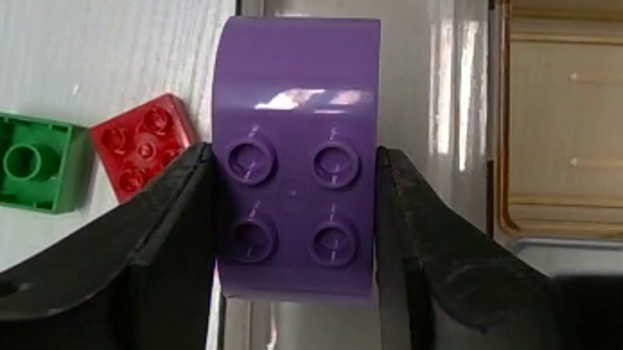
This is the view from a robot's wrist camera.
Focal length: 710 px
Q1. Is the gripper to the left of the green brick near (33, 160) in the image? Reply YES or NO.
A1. NO

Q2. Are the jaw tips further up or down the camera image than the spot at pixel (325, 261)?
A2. up

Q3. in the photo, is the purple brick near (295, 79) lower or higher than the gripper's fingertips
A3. higher

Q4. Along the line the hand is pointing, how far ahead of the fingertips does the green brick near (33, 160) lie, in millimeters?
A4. 57mm

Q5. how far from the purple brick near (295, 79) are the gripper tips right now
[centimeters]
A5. 2.4cm

